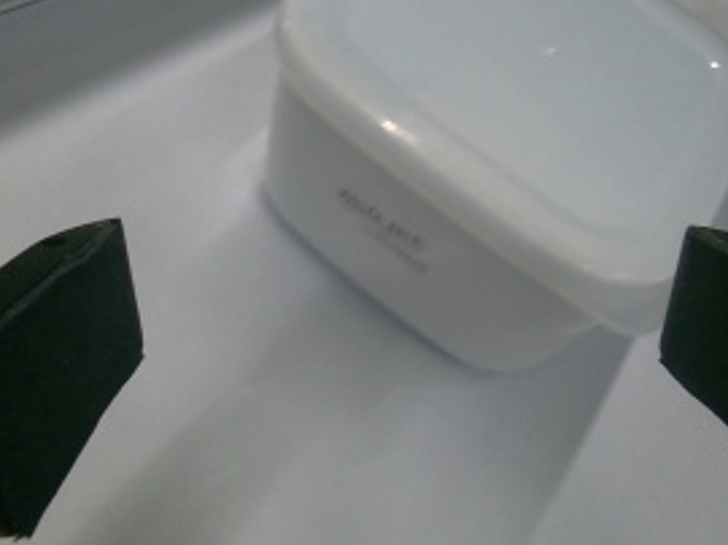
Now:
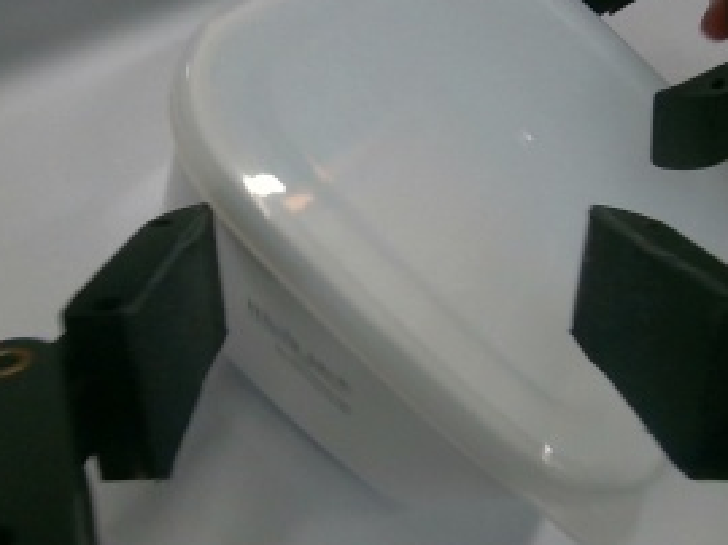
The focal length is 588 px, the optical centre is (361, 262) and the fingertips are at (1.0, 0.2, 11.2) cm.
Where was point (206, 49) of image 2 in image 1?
[296, 3]
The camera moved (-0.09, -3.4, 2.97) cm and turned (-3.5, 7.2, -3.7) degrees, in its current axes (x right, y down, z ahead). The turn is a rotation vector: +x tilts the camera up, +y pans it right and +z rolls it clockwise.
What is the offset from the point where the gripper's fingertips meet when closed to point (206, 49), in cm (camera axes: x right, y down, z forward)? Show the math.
In image 1: (296, 3)
Lens distortion: small
With the camera's turn undone = (296, 3) rotated by (3.5, -7.2, 3.7) degrees = (236, -53)
Parallax in y = -53 - 49 = -102 px
Pixels from centre = -53 - 262 = -315 px
Depth = (focal length × move down - pixels from centre × move ahead) / parallax = (588 × (-3.4) - (-315) × 2.97) / (-102) = (-1999.2 - (-935.55)) / (-102) = -1063.65 / (-102) = 10.4 cm
Right of the camera = (x - centre x) × depth / focal length = (206 - 361) × 10.4 / 588 = -2.7 cm
Down from the camera = (y - centre y) × depth / focal length = (49 - 262) × 10.4 / 588 = -3.8 cm
Offset = (right, down, depth) - fingertips = (-2.7, -3.8, 10.4) - (1.0, 0.2, 11.2) = (-3.7, -4.0, -0.8) cm
Between the fingers? no
